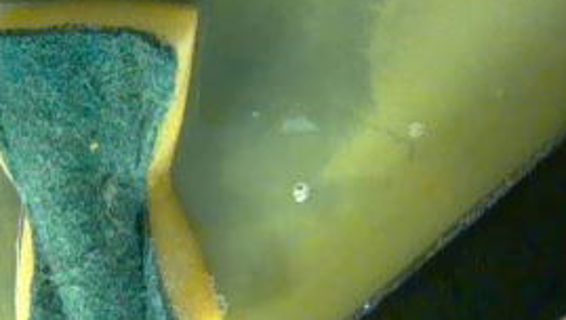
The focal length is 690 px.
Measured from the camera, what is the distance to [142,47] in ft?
0.42

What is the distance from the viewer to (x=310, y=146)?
0.18 metres

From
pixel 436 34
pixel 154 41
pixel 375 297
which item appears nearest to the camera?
pixel 154 41

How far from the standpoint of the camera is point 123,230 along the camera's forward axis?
14.1 cm

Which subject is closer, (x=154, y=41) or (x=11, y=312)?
(x=154, y=41)

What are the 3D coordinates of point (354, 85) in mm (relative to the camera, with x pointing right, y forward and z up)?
(17, 175, 19)

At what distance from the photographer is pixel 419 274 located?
0.19 meters

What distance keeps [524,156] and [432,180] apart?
0.077 ft

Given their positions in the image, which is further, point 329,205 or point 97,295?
point 329,205

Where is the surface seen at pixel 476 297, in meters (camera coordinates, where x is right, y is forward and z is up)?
(0.045, 0.176, -0.033)

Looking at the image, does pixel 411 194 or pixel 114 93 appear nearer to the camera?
pixel 114 93

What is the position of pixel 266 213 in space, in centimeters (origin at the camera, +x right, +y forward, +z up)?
(-0.5, 18.5, -1.4)

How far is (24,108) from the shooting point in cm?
12.8

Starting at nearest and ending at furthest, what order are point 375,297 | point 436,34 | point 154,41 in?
point 154,41 < point 436,34 < point 375,297

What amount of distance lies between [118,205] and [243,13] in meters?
0.06

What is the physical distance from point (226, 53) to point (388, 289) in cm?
8.0

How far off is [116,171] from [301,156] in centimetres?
5.9

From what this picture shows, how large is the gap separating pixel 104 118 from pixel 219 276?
0.07 metres

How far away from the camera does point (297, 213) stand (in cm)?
18.6

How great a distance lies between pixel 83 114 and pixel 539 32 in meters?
0.11

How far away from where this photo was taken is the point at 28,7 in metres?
0.15

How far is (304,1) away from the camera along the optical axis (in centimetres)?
16.6

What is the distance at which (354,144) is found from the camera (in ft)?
0.59
